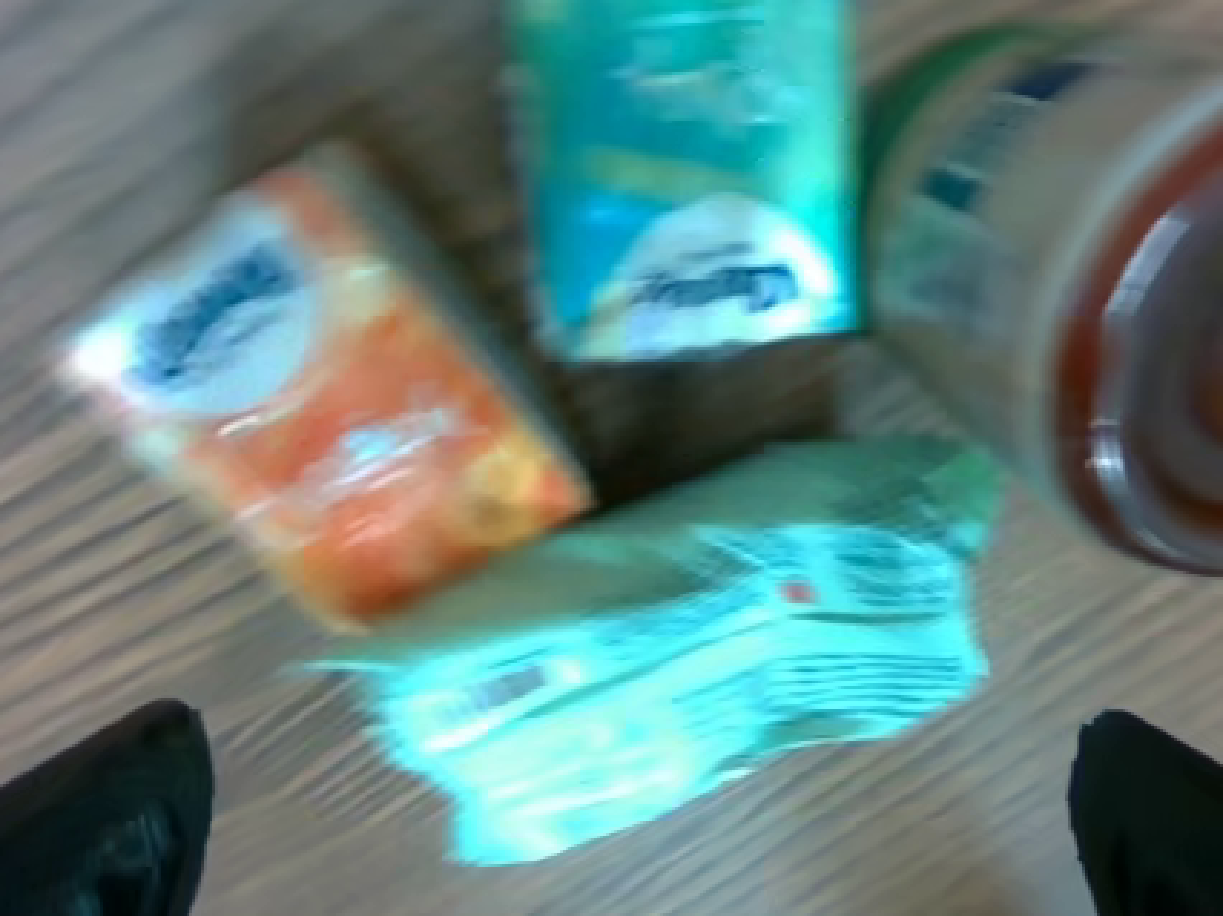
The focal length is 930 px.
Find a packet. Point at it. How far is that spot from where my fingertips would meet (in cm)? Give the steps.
Where the fingertips would meet: pixel (662, 757), depth ≈ 9.5 cm
Packet: pixel (681, 35), depth ≈ 13.2 cm
Forward = object depth - fingertip depth = 13.2 - 9.5 = 3.7 cm
Right of the fingertips ≈ 0.3 cm
Down from the fingertips ≈ -8.9 cm
Distance = √(forward² + right² + down²) = √(3.7² + 0.3² + (-8.9)²) = 9.6 cm
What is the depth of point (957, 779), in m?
0.247
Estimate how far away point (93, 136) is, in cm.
15.0
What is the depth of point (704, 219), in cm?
14.2
